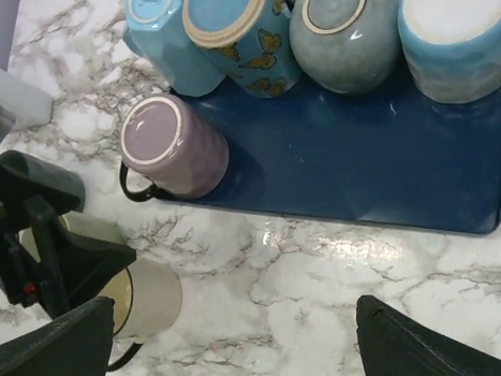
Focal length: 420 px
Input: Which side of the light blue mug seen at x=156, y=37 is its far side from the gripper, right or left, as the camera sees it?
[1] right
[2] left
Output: 2
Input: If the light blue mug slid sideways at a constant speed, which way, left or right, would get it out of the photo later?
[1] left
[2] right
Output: 2
